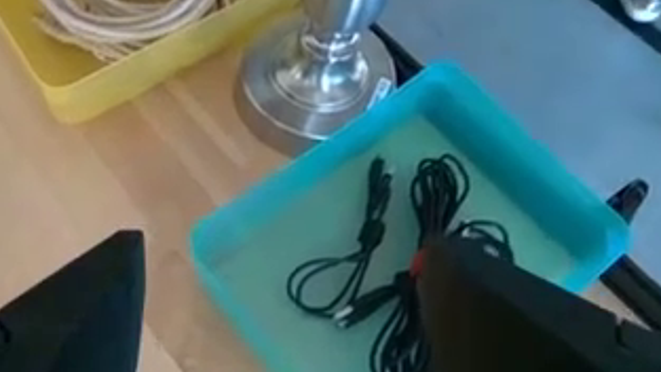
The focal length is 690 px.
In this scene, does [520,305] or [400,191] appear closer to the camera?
[520,305]

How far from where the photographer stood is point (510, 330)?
0.09m

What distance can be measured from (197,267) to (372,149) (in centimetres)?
18.4

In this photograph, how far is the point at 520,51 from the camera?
1783 mm

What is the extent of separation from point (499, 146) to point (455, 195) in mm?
51

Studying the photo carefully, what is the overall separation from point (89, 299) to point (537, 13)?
1.92 meters

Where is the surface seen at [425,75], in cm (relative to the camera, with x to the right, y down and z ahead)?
(7.0, -8.5, 53.5)

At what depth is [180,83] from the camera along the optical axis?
562 mm

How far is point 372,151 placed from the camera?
1.832ft

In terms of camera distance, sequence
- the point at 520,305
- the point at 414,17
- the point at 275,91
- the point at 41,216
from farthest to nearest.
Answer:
the point at 414,17
the point at 275,91
the point at 41,216
the point at 520,305

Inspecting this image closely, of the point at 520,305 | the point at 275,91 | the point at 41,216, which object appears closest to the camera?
the point at 520,305

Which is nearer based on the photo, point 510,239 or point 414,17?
point 510,239

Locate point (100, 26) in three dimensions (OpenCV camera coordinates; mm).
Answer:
(-180, -125, 513)

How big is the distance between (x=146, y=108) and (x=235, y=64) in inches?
3.43

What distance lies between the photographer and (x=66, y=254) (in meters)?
0.48

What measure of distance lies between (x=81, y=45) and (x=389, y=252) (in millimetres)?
293

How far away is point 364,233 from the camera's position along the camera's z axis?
0.51 meters

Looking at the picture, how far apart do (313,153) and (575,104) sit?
1388 millimetres

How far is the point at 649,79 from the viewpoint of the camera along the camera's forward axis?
1.82 metres

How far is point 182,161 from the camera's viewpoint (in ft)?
1.74

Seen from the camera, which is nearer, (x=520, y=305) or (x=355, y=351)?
(x=520, y=305)

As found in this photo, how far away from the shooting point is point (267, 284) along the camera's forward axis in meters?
0.50

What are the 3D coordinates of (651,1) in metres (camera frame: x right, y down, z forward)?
(0.823, -0.484, 1.894)
